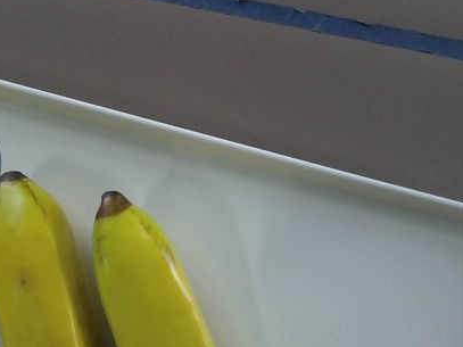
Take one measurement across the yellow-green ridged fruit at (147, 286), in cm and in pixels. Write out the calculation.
Actual size ≈ 3.3 cm
Endpoints: (102, 304), (184, 272)
Size in pixels = √((184 - 102)² + (304 - 272)²) = 88 px
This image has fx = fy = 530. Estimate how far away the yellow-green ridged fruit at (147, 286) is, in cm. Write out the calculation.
Depth = focal length · actual size / size in pixels = 530 · 3.3 / 88 = 19.9 cm
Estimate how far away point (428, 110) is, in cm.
25.3
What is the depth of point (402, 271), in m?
0.236
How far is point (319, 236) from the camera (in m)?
0.238
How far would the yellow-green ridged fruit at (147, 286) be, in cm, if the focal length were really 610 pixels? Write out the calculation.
Depth = focal length · actual size / size in pixels = 610 · 3.3 / 88 = 22.9 cm
